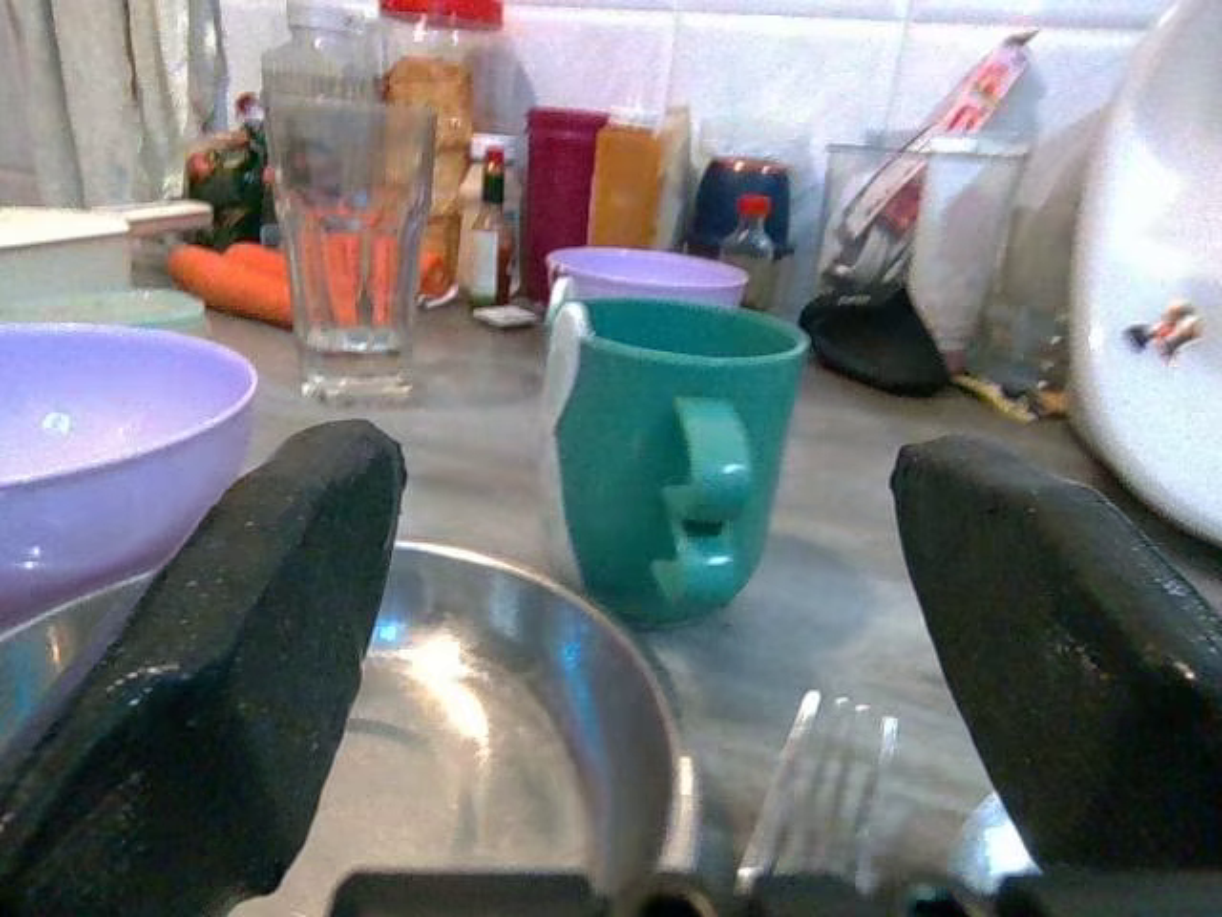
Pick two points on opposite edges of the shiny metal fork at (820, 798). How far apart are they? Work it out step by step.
Physical size ~ 2.5 cm
Opposite edges: (767, 790), (875, 807)
Size in pixels = sqrt((875 - 767)**2 + (807 - 790)**2) = 109 px
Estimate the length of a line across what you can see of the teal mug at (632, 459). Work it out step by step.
Physical size ~ 6.8 cm
Opposite edges: (547, 448), (776, 478)
Size in pixels = sqrt((776 - 547)**2 + (478 - 448)**2) = 231 px
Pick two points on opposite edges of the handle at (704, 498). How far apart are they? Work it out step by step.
Physical size ~ 5.3 cm
Opposite edges: (692, 603), (716, 400)
Size in pixels = sqrt((716 - 692)**2 + (603 - 400)**2) = 204 px
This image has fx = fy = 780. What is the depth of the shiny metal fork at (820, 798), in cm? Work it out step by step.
Depth = focal length * physical size / size in pixels = 780 * 2.5 / 109 = 17.9 cm
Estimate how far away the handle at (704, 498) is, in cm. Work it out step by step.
Depth = focal length * physical size / size in pixels = 780 * 5.3 / 204 = 20.3 cm
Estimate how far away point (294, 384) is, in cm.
43.5
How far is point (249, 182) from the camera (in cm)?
65.4
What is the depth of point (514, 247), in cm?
65.3
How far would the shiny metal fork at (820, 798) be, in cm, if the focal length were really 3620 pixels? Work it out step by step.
Depth = focal length * physical size / size in pixels = 3620 * 2.5 / 109 = 83.0 cm
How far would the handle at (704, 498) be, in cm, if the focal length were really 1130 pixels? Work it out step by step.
Depth = focal length * physical size / size in pixels = 1130 * 5.3 / 204 = 29.4 cm
